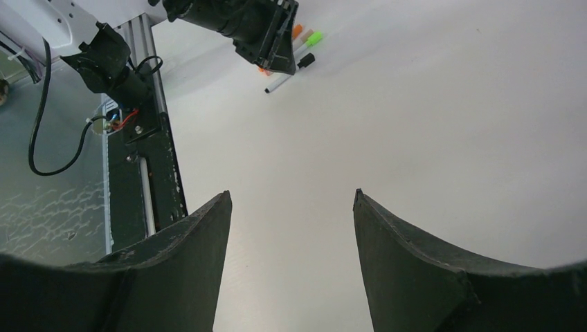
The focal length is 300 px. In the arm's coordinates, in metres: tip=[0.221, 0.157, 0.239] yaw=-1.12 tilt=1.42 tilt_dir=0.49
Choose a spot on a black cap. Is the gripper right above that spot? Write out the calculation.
Black cap: pixel (309, 59)
Spot straight below the gripper: (340, 277)
Gap right in the picture ~ -0.026 m
Gap up in the picture ~ 0.356 m
Picture right, in the arm's axes = (cos(yaw), sin(yaw)) = (cos(-1.12), sin(-1.12)) = (0.436, -0.900)
Picture up, in the arm's axes = (-sin(yaw), cos(yaw)) = (0.900, 0.436)
Move = gap right * picture right + gap up * picture up = -0.026 * (0.436, -0.900) + 0.356 * (0.900, 0.436) = (0.309, 0.179) m
New position = tip + move = (0.221, 0.157) + (0.309, 0.179) = (0.530, 0.336) m
Length of the move = sqrt(0.309**2 + 0.179**2) = 0.357 m
Lined up (within 0.02 m)? 0.357 >= 0.02, so no
